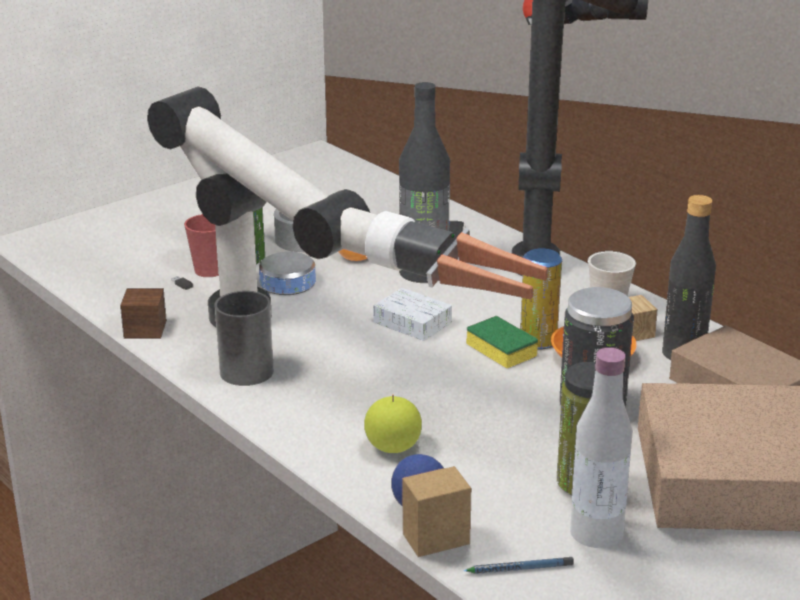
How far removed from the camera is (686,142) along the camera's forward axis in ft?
16.766

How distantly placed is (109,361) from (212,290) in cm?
48.5

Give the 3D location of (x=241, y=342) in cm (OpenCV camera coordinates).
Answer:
(-20.7, 5.6, 182.3)

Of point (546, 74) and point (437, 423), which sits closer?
point (437, 423)

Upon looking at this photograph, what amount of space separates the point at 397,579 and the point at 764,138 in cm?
285.1

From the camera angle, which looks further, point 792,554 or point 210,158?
point 210,158

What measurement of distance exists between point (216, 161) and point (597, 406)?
66.5 centimetres

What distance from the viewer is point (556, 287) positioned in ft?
6.223

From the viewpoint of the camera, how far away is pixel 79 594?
2.654m

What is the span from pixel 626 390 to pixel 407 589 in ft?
4.112

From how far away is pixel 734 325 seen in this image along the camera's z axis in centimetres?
389.4

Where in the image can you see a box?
(732, 361)

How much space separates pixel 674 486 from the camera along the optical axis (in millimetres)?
1553

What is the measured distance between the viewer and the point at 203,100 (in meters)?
1.916

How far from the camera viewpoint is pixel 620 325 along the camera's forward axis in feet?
5.632

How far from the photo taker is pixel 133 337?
1966 mm

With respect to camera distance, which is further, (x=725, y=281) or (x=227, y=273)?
(x=725, y=281)

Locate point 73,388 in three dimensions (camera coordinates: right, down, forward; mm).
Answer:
(-578, 157, 2470)
